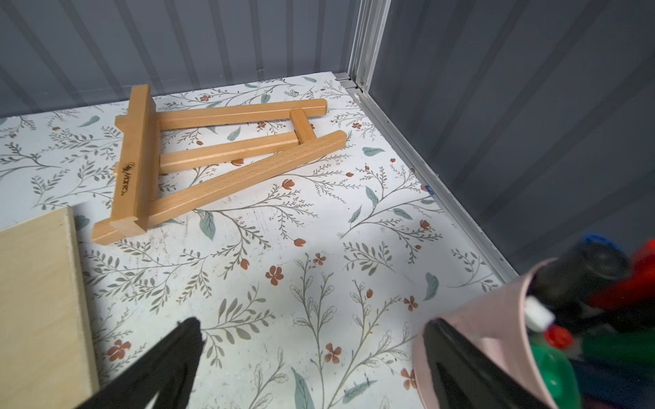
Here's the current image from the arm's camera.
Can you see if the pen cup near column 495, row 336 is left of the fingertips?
No.
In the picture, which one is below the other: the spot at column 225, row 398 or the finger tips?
The spot at column 225, row 398.
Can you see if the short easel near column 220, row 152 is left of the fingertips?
Yes.
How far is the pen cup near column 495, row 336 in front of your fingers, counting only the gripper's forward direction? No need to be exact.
1 cm.
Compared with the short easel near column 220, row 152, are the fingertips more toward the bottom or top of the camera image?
Bottom.
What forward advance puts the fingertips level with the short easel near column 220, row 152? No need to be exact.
22 cm.
